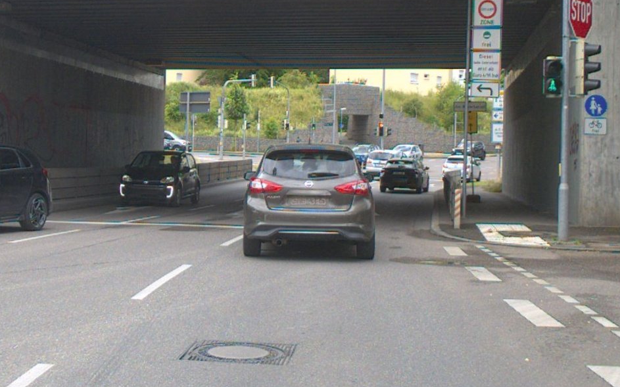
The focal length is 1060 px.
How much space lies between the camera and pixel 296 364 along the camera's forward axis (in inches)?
291

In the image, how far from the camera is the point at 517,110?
124 ft

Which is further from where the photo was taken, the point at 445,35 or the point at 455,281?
the point at 445,35

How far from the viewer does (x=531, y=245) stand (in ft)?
56.5

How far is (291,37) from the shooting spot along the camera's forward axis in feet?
110

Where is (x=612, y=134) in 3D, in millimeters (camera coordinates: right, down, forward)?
(5623, -1076, 20582)

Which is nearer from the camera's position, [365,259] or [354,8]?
[365,259]

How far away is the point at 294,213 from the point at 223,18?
1640cm

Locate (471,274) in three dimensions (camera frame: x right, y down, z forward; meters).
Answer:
(1.87, 0.90, 12.81)

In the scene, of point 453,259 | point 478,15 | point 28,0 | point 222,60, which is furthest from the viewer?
point 222,60

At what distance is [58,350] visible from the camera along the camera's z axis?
759 centimetres

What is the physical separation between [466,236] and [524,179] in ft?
51.8

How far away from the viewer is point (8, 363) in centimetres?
704

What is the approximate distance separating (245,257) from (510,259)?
3628mm

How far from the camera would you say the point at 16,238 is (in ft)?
54.1

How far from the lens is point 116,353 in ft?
24.7

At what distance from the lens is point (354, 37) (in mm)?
33125

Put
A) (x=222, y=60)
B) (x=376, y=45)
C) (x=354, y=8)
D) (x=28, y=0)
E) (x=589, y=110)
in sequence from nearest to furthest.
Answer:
(x=589, y=110) → (x=28, y=0) → (x=354, y=8) → (x=376, y=45) → (x=222, y=60)

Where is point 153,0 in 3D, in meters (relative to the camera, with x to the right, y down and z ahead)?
(-3.85, -4.55, 25.79)

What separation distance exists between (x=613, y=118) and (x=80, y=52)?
66.4ft

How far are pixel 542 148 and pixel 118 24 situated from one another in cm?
1223

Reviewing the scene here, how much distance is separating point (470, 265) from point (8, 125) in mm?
18711

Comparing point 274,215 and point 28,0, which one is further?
point 28,0
